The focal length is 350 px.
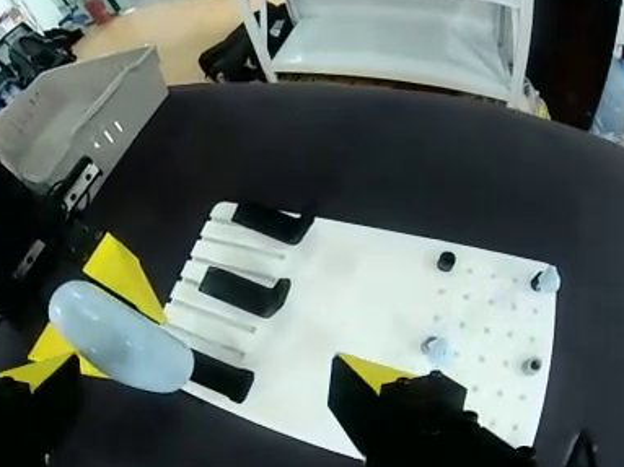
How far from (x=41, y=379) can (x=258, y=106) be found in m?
0.36

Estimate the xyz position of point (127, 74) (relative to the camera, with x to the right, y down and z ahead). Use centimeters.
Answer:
(-20.9, -19.8, 33.9)

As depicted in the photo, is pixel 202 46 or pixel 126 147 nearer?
pixel 126 147

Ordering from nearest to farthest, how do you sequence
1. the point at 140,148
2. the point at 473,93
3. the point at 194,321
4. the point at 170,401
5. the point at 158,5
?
1. the point at 170,401
2. the point at 194,321
3. the point at 140,148
4. the point at 473,93
5. the point at 158,5

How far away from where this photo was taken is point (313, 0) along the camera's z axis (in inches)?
60.73

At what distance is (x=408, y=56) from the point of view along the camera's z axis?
53.03 inches

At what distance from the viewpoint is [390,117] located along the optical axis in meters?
0.33

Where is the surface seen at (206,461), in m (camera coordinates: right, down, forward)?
(-0.062, 0.156, 0.190)

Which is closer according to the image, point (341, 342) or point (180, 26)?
point (341, 342)

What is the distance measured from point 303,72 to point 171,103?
1.27 m

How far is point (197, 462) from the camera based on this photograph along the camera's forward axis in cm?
18.9

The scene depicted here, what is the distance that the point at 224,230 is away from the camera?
0.28 meters

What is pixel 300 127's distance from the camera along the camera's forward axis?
1.113ft

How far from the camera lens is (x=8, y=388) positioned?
0.171 ft

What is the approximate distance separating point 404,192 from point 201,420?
234 millimetres

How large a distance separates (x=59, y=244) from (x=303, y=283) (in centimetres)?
16.4

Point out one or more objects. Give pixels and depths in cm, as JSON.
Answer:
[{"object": "white board", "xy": [367, 308], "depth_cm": 23.3}]

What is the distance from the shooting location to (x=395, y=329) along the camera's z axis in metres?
0.22
